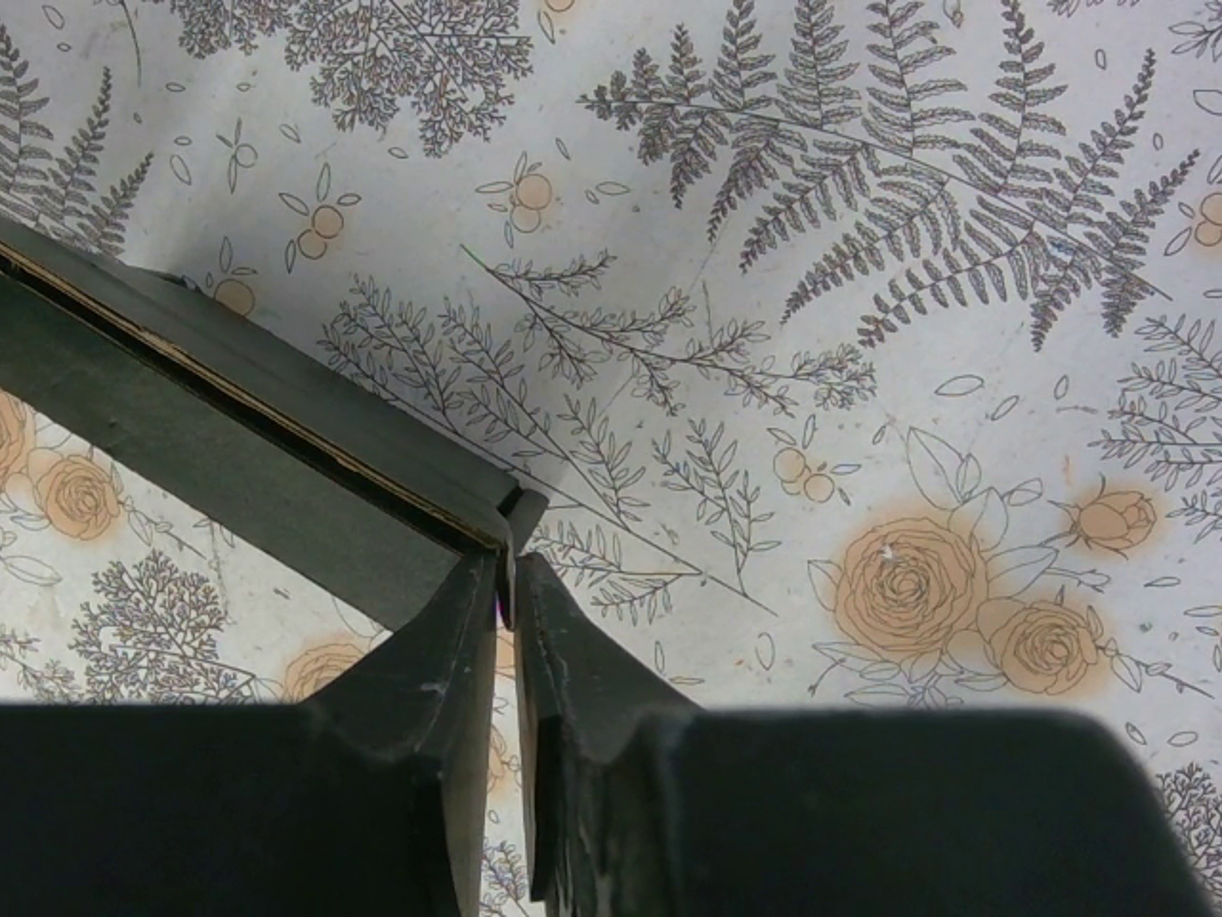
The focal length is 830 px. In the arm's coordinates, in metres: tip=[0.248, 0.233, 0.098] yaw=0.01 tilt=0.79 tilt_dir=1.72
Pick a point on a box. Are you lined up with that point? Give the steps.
Box: at (361, 497)
Where the gripper would land, going straight down: (550, 501)
Offset right in the picture ≈ -0.030 m
Offset up in the picture ≈ 0.011 m
Picture right, in the arm's axes = (cos(yaw), sin(yaw)) = (cos(0.01), sin(0.01)) = (1.000, 0.010)
Picture up, in the arm's axes = (-sin(yaw), cos(yaw)) = (-0.010, 1.000)
Move = offset right × picture right + offset up × picture up = -0.030 × (1.000, 0.010) + 0.011 × (-0.010, 1.000) = (-0.030, 0.011) m
Target = tip + move = (0.248, 0.233) + (-0.030, 0.011) = (0.218, 0.244) m
Length of the move = √((-0.030)² + 0.011²) = 0.032 m
Lined up (within 0.02 m)? 0.032 ≥ 0.02, so no
